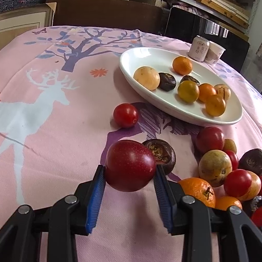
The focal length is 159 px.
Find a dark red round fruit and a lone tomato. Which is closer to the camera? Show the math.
Dark red round fruit: at (129, 159), depth ~ 10.2 cm
Lone tomato: at (125, 115), depth ~ 18.3 cm
Compare the depths: 10.2 < 18.3
Closer to the camera: dark red round fruit
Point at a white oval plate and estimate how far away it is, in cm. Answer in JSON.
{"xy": [130, 62], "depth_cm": 28.4}
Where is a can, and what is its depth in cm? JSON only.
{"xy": [198, 49], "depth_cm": 47.6}
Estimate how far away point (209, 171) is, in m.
0.144
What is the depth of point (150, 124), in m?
0.213
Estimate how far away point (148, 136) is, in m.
0.197
